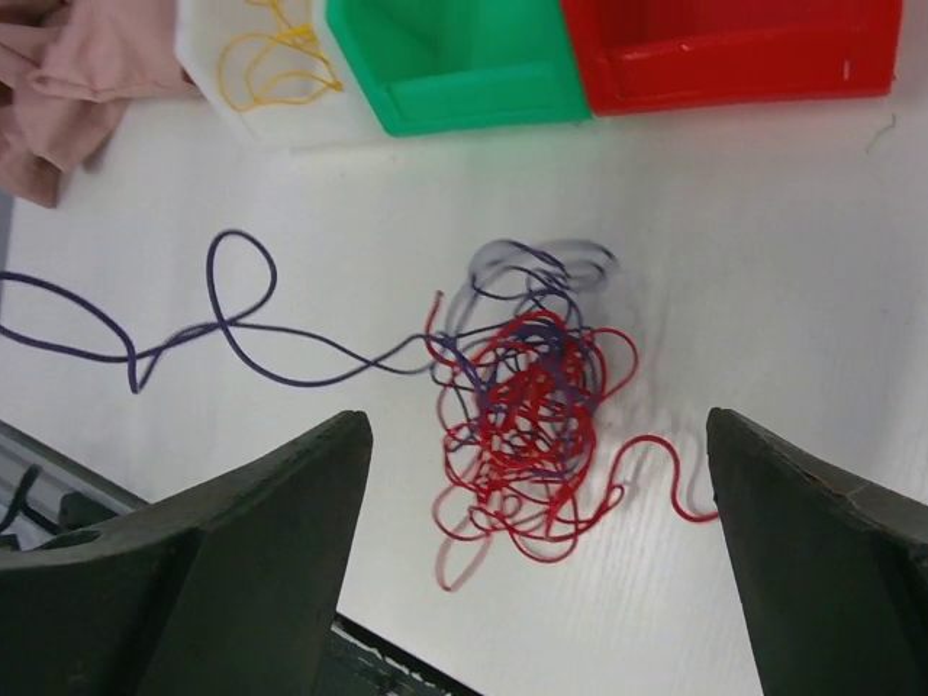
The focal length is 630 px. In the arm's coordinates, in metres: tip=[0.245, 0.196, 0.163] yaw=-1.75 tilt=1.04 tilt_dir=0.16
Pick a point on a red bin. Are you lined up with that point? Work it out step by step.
Red bin: pixel (673, 54)
Spot straight below the gripper: (701, 405)
Gap right in the image ≈ 0.004 m
Gap up in the image ≈ 0.140 m
Image right, in the arm's axes = (cos(yaw), sin(yaw)) = (cos(-1.75), sin(-1.75)) = (-0.178, -0.984)
Image up, in the arm's axes = (-sin(yaw), cos(yaw)) = (0.984, -0.178)
Move = gap right * image right + gap up * image up = 0.004 * (-0.178, -0.984) + 0.140 * (0.984, -0.178) = (0.137, -0.029) m
Goal = tip + move = (0.245, 0.196) + (0.137, -0.029) = (0.382, 0.167) m
Distance to move = sqrt(0.137^2 + (-0.029)^2) = 0.140 m
Lined up (within 0.02 m)? 0.140 >= 0.02, so no
